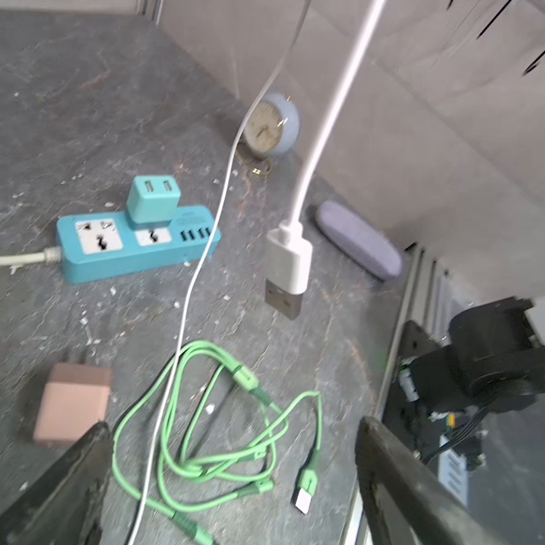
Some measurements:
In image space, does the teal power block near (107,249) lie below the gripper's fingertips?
no
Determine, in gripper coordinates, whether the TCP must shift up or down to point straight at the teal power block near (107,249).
down
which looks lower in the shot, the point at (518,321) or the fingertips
the fingertips
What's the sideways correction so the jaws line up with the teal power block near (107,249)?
left 114 mm
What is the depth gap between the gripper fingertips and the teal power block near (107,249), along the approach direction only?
193 mm
